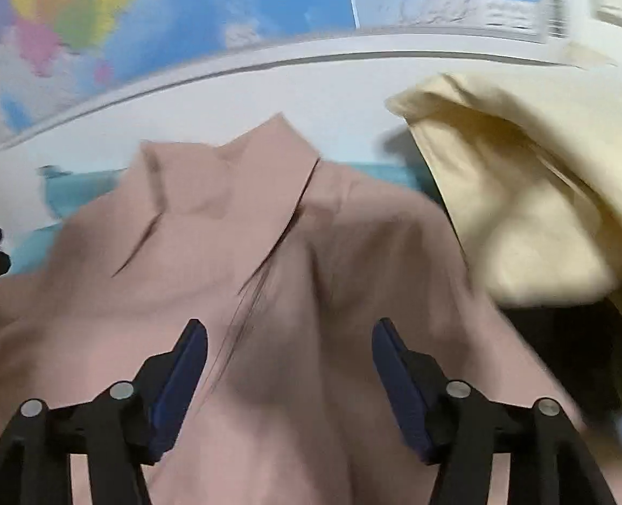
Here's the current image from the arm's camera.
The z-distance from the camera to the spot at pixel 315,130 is 26.7 cm.
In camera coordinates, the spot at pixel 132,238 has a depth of 28.1 cm.
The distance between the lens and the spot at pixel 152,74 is 26.5 cm.
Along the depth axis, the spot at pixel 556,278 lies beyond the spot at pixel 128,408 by 4.7 cm.
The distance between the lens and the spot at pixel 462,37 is 17.1 cm.
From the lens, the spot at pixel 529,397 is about 14.1 cm away.
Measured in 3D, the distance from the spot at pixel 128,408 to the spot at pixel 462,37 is 25.5 cm.
